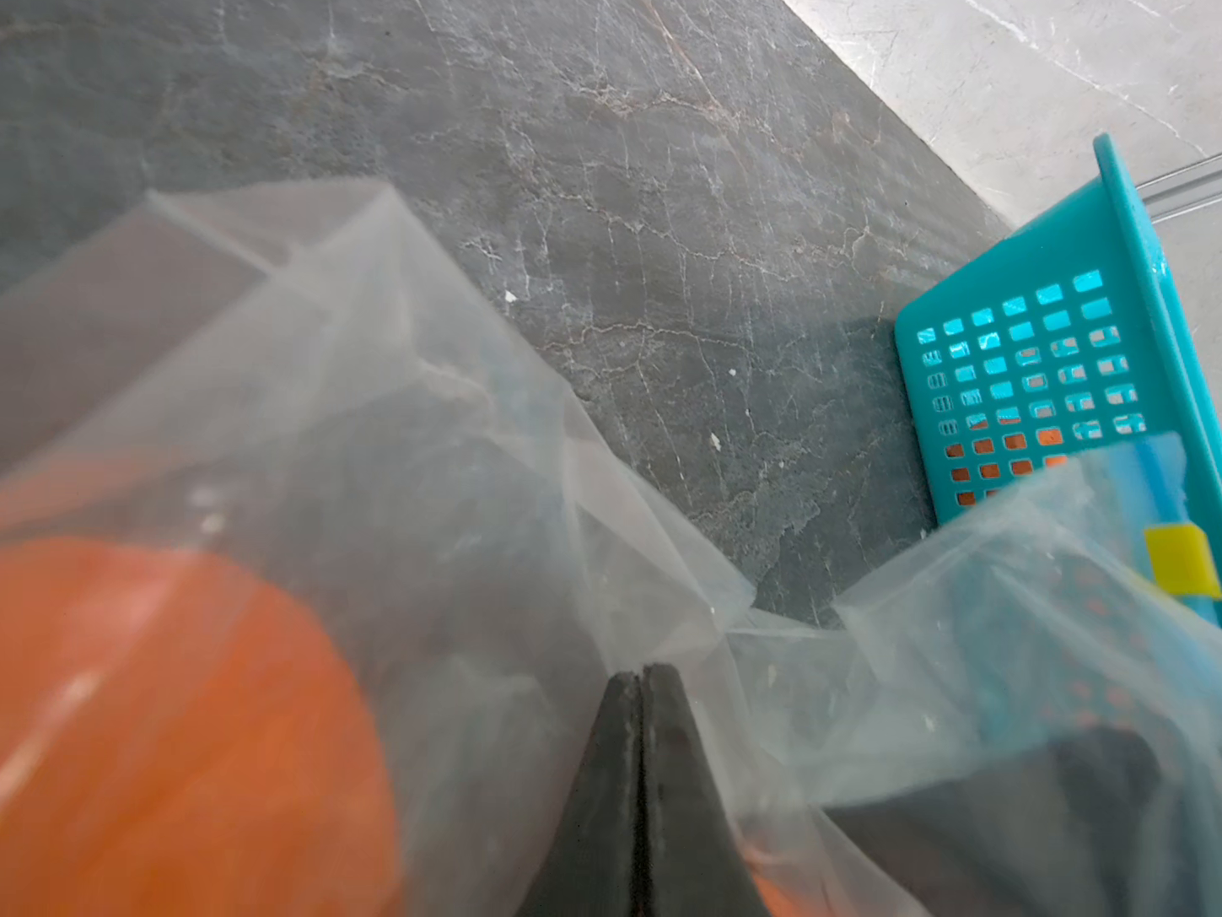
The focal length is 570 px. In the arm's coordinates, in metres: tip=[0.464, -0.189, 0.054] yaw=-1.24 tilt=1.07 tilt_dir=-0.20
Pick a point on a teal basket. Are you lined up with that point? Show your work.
Teal basket: pixel (1025, 379)
Going straight down, the gripper lands at: (528, 694)
Error right in the picture ≈ 0.195 m
Error up in the picture ≈ 0.102 m
Picture right, in the arm's axes = (cos(yaw), sin(yaw)) = (cos(-1.24), sin(-1.24)) = (0.325, -0.946)
Picture up, in the arm's axes = (-sin(yaw), cos(yaw)) = (0.946, 0.325)
Move = error right × picture right + error up × picture up = 0.195 × (0.325, -0.946) + 0.102 × (0.946, 0.325) = (0.160, -0.151) m
Target = tip + move = (0.464, -0.189) + (0.160, -0.151) = (0.624, -0.340) m
Length of the move = √(0.160² + (-0.151)²) = 0.220 m
Lined up (within 0.02 m)? 0.220 ≥ 0.02, so no
